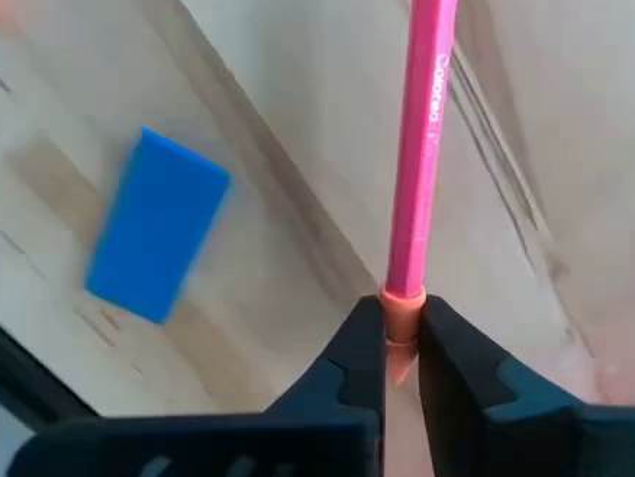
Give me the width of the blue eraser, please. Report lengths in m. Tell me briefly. 0.023 meters, roughly.
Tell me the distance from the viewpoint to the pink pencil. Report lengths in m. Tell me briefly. It's 0.086 meters away.
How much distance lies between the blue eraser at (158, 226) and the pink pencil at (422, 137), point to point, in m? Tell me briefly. 0.067 meters
